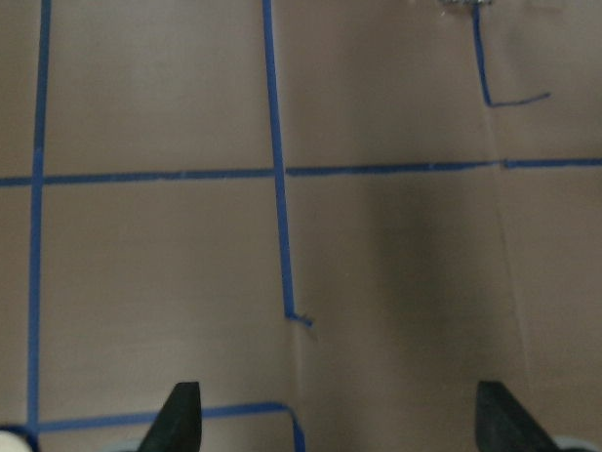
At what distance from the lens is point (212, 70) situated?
465 millimetres

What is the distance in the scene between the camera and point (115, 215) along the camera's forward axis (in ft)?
1.497

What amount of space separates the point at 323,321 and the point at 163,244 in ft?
0.590

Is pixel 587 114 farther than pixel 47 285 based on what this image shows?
Yes

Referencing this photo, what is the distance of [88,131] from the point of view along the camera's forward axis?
45.8cm

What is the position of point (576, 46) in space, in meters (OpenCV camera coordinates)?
(0.299, -0.195, 0.486)

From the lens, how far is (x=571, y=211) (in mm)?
479

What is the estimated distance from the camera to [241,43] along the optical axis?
46.8cm

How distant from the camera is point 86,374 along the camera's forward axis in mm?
450

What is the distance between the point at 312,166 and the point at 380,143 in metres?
0.074

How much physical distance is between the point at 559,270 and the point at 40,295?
1.750 feet

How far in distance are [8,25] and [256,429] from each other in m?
0.477

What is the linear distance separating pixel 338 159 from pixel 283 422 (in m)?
0.273

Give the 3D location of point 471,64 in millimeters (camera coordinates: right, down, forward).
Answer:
(181, -171, 478)

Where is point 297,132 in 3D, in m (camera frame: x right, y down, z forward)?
(-0.004, -0.096, 0.467)

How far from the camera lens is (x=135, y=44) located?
1.520 ft

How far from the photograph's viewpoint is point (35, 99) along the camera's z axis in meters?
0.456

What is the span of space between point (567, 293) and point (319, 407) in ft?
0.944

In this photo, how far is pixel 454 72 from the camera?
18.78 inches
